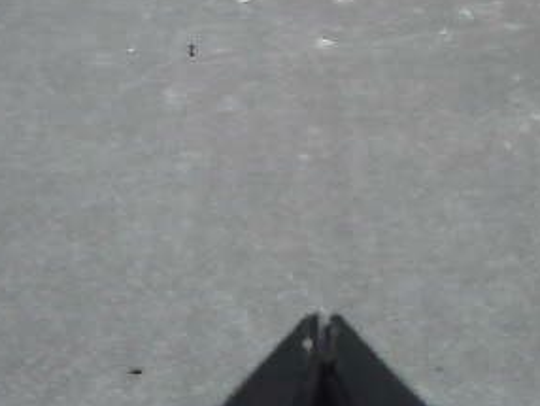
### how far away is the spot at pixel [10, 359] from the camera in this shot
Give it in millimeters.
Its depth is about 285 millimeters.

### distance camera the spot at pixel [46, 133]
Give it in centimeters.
The camera is 40.1 centimeters from the spot at pixel [46, 133].

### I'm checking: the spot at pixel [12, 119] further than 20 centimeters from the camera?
yes

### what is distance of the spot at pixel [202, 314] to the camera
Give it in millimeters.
Its depth is about 302 millimeters.

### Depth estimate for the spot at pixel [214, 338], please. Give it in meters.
0.293 meters, roughly.

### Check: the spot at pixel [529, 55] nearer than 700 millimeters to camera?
yes

